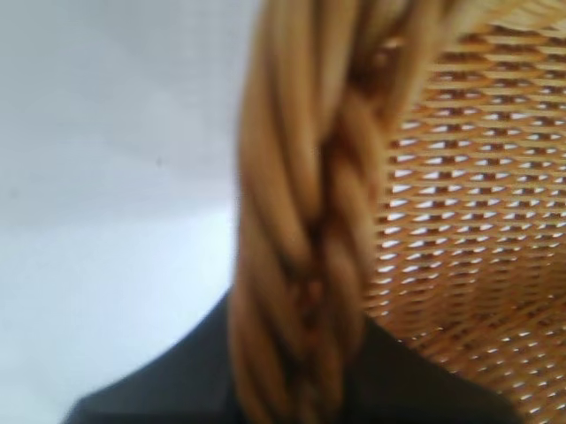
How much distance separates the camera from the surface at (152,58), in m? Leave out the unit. 0.18
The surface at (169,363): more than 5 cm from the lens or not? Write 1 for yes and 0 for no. 1
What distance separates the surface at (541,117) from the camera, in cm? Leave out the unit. 17
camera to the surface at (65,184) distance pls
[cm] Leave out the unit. 19
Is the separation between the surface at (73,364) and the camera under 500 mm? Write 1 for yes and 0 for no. 1
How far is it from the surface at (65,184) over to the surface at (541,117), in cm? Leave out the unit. 19
